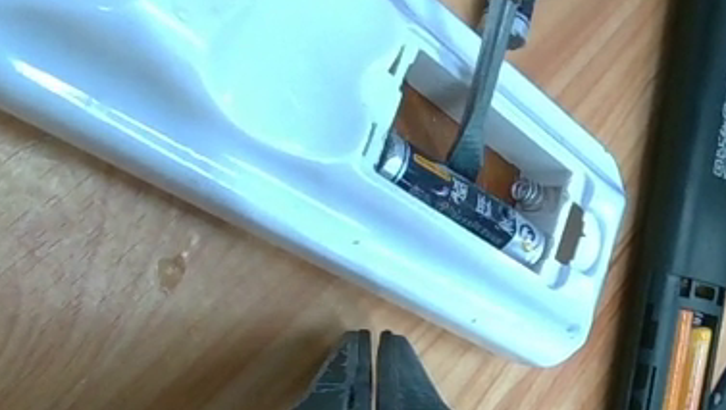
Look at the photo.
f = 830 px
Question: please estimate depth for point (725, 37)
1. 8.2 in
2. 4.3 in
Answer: 1.

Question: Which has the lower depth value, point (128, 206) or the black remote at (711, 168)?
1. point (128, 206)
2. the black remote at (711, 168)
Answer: 1.

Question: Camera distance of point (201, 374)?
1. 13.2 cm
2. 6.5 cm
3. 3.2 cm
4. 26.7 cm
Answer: 1.

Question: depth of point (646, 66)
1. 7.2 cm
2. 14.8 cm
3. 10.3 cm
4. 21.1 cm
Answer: 4.

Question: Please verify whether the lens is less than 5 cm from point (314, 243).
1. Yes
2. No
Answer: 2.

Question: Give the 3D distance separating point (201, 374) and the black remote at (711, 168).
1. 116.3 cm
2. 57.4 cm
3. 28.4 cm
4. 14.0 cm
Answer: 4.

